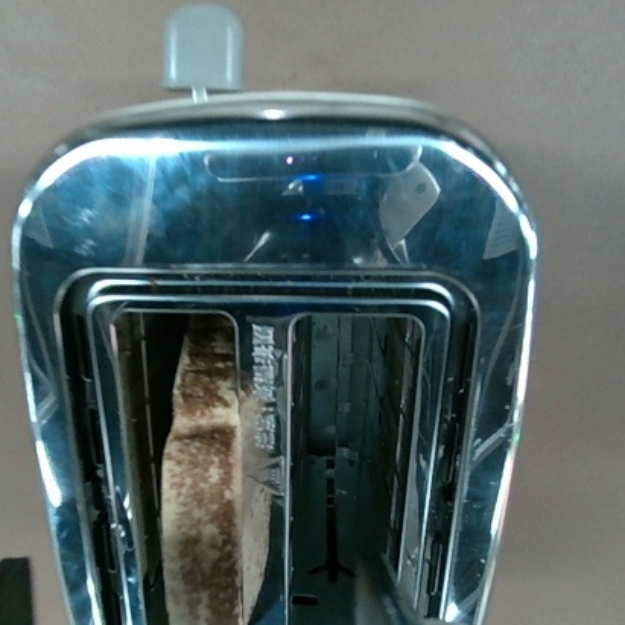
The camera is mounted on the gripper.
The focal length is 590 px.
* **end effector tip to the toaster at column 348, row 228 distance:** 10 cm
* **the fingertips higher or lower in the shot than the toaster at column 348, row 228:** lower
